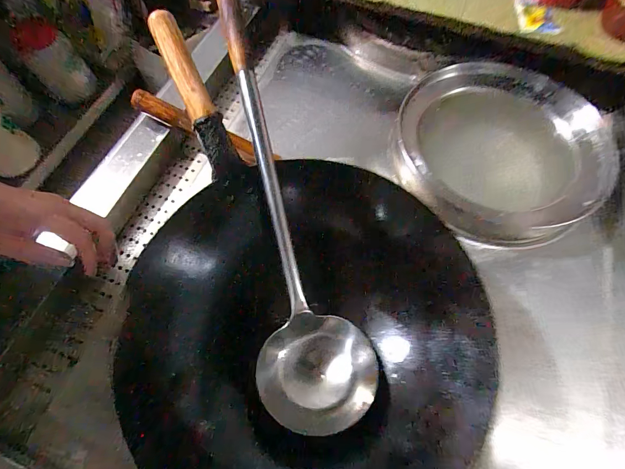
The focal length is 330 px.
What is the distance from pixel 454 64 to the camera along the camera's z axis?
0.51 metres

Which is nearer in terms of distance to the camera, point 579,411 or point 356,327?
point 356,327

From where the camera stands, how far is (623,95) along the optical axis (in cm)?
46.6

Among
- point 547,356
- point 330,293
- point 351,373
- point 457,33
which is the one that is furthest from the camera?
point 457,33

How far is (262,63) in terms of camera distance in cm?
60.8

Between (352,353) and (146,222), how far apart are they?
34.9cm

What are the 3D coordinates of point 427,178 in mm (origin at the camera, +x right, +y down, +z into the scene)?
(166, -83, 476)

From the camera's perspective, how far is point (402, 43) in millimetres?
547

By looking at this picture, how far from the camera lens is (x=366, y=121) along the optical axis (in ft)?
1.84

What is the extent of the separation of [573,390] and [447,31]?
0.52 meters

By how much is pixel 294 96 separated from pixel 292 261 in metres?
0.34

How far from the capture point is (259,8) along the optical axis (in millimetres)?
589

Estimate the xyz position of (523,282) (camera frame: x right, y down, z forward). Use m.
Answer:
(0.286, 0.063, 0.459)

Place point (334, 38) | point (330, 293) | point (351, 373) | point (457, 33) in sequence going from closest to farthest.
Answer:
point (351, 373)
point (330, 293)
point (457, 33)
point (334, 38)

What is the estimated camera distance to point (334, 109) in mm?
574

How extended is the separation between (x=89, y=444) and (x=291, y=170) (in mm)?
383

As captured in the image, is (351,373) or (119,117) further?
(119,117)

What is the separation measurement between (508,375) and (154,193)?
566mm

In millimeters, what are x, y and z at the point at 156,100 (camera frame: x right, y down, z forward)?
(-230, -198, 462)

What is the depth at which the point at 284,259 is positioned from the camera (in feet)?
1.23

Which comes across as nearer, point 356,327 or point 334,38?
point 356,327

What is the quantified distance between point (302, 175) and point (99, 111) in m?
0.64

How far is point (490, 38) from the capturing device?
0.48 metres
